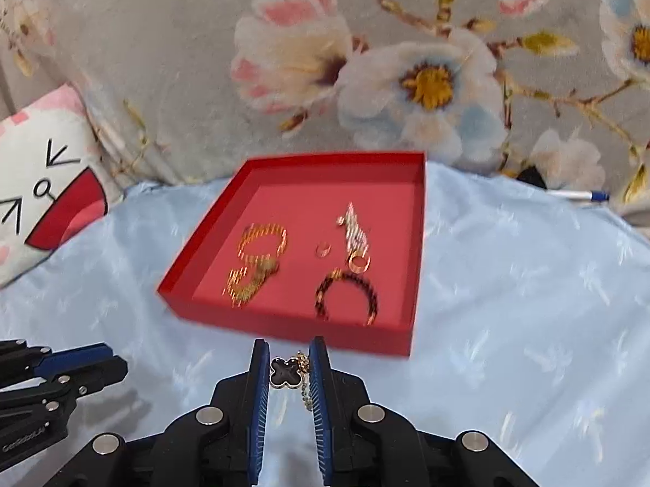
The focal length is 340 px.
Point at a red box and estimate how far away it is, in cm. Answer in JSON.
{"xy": [301, 194], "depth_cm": 44.6}
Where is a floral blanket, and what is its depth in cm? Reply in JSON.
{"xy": [508, 36], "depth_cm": 24.8}
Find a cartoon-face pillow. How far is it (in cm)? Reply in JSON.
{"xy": [28, 181], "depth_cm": 46.7}
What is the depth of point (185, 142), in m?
0.538
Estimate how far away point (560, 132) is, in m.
0.303
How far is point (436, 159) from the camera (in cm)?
42.2
